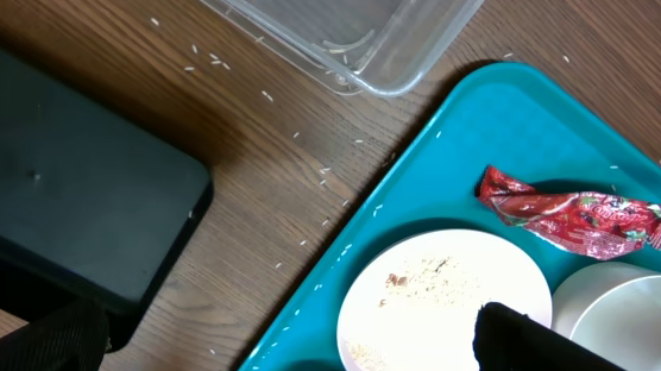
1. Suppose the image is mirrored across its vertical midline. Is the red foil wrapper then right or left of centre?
Left
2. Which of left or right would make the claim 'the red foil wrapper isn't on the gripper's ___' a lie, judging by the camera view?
Right
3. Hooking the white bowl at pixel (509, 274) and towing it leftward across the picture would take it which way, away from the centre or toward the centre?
Toward the centre
